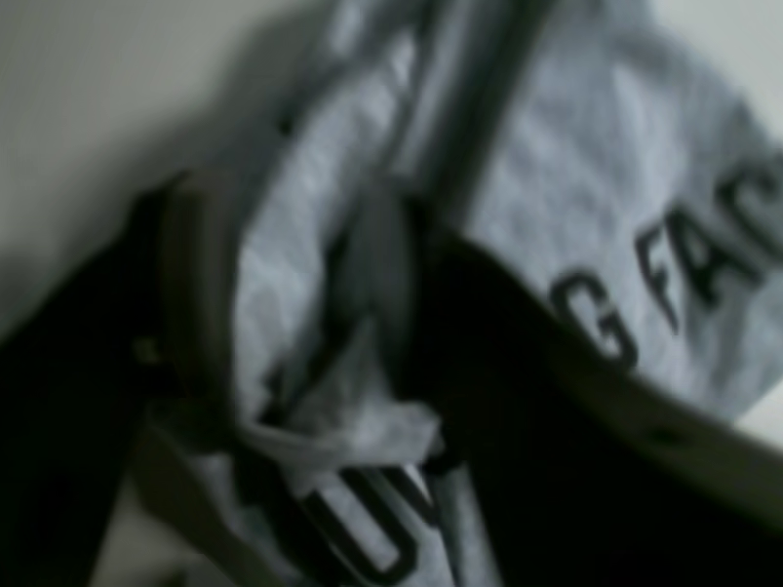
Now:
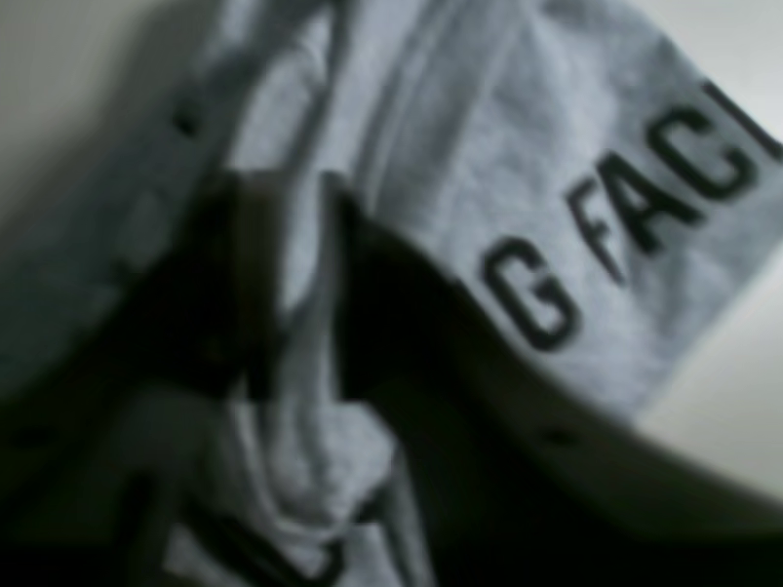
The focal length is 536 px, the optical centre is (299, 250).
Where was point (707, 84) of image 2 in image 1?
[780, 151]
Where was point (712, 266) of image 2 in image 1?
[770, 329]
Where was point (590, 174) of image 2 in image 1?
[657, 222]
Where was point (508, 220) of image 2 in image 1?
[578, 254]
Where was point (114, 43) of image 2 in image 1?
[228, 48]
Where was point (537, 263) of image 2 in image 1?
[602, 297]
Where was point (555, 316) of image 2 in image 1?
[615, 350]
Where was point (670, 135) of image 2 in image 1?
[740, 194]
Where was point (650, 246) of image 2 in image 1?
[712, 299]
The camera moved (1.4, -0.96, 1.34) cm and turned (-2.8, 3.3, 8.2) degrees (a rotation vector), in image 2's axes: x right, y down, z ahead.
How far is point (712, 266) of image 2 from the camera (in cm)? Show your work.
In image 1: (770, 329)
Lens distortion: small
Corrected for the turn = (770, 329) rotated by (2.8, -3.3, -8.2) degrees = (721, 237)
Parallax in y = 237 - 266 = -29 px
Pixels from centre = 237 - 250 = -13 px
Depth = (focal length · move down - pixels from centre · move ahead) / parallax = (536 · (-0.96) - (-13) · 1.34) / (-29) = (-514.56 - (-17.42)) / (-29) = -497.14 / (-29) = 17.1 cm
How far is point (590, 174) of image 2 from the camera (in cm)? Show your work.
In image 1: (657, 222)
Lens distortion: small
Corrected for the turn = (657, 222) rotated by (2.8, -3.3, -8.2) degrees = (607, 150)
Parallax in y = 150 - 174 = -24 px
Pixels from centre = 150 - 250 = -100 px
Depth = (focal length · move down - pixels from centre · move ahead) / parallax = (536 · (-0.96) - (-100) · 1.34) / (-24) = (-514.56 - (-134)) / (-24) = -380.56 / (-24) = 15.9 cm
